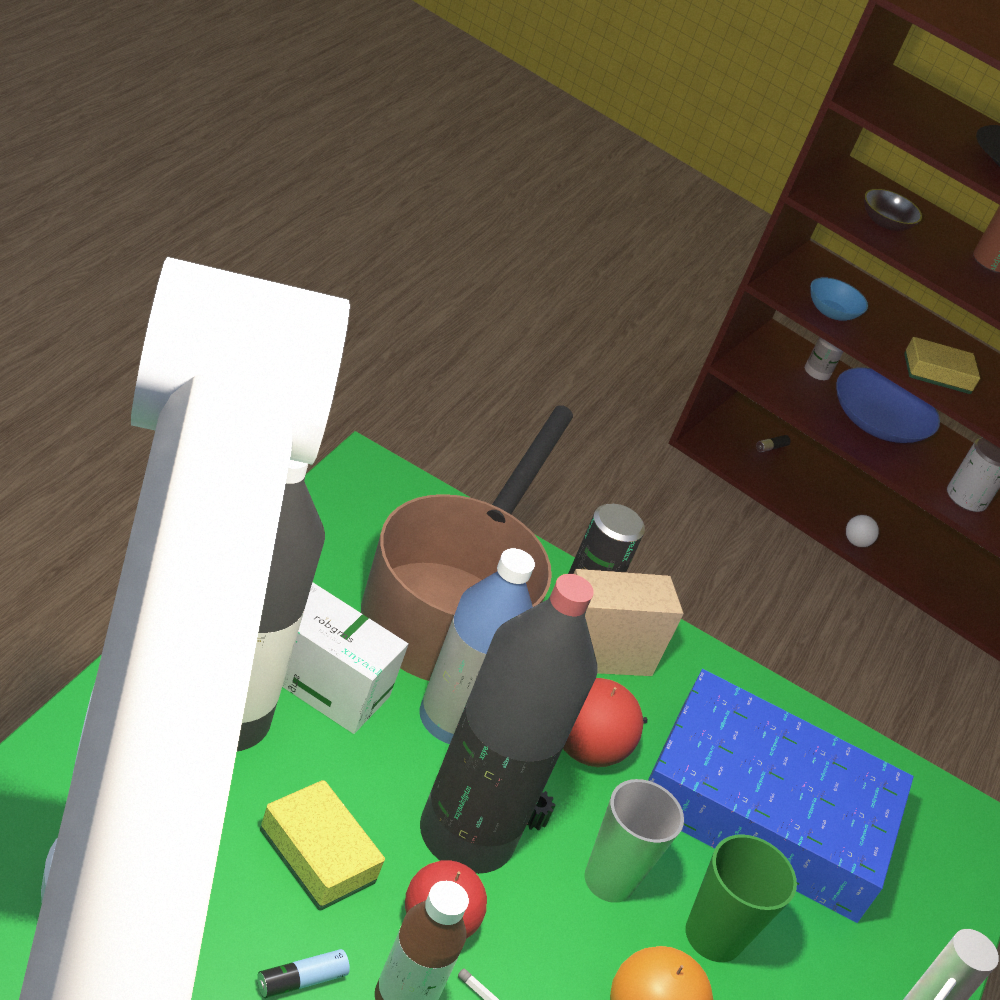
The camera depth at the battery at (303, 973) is 1.29 metres.
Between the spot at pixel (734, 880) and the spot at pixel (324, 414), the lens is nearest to the spot at pixel (324, 414).
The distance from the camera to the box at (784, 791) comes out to 1.53 metres.
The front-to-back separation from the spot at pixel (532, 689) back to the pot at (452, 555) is 0.41 metres.
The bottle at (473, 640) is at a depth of 1.45 metres.
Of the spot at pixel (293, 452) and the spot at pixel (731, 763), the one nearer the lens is the spot at pixel (293, 452).
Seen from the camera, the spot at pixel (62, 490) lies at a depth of 2.50 metres.
